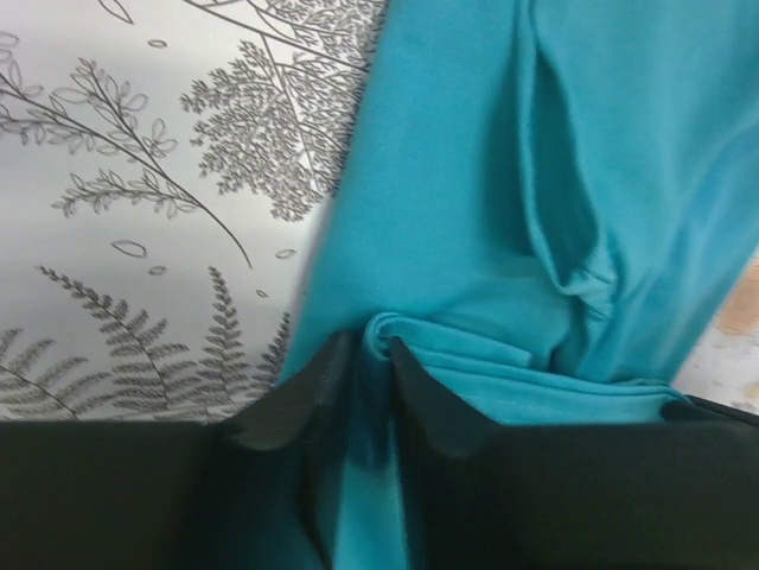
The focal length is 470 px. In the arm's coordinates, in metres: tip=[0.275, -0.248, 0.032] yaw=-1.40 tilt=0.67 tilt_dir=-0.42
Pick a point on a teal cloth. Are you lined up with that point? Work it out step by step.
Teal cloth: pixel (543, 220)
Where the gripper would land, going straight down: (365, 345)
Offset right in the picture ≈ 0.055 m
Offset up in the picture ≈ 0.038 m
Picture right, in the arm's axes = (cos(yaw), sin(yaw)) = (cos(-1.40), sin(-1.40)) = (0.170, -0.985)
Picture up, in the arm's axes = (-sin(yaw), cos(yaw)) = (0.985, 0.170)
Move = offset right × picture right + offset up × picture up = 0.055 × (0.170, -0.985) + 0.038 × (0.985, 0.170) = (0.047, -0.048) m
Target = tip + move = (0.275, -0.248) + (0.047, -0.048) = (0.322, -0.296) m
Length of the move = √(0.047² + (-0.048)²) = 0.067 m
Lined up (within 0.02 m)? 0.067 ≥ 0.02, so no
